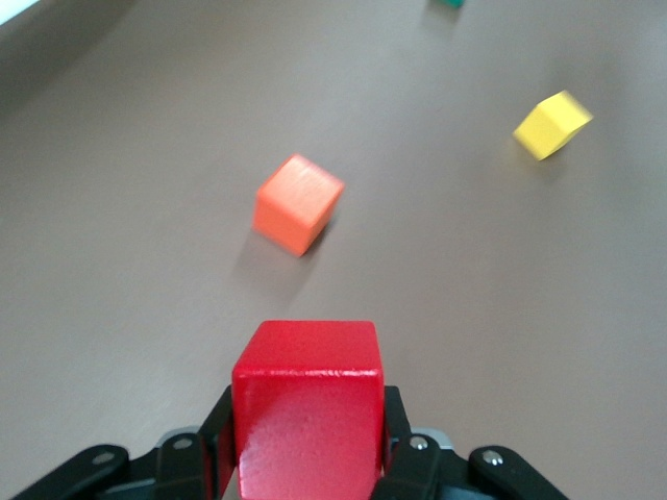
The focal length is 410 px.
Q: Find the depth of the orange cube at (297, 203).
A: 11.9 inches
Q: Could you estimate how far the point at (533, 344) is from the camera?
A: 13.9 inches
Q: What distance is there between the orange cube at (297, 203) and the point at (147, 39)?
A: 10.2 inches
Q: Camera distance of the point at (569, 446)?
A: 12.5 inches
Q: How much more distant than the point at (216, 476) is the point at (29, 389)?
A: 4.8 inches
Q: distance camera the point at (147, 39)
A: 15.8 inches
